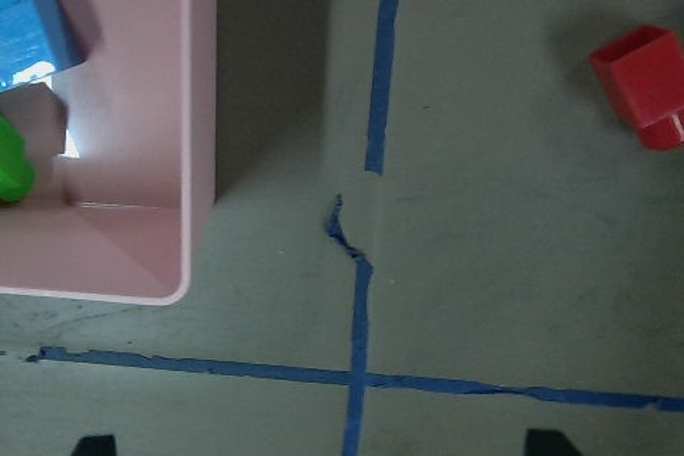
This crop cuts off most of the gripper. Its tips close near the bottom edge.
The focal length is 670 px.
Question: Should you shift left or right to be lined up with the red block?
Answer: right

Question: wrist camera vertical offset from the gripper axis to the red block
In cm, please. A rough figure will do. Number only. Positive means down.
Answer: -10

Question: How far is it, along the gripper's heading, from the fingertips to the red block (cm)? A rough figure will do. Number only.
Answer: 17

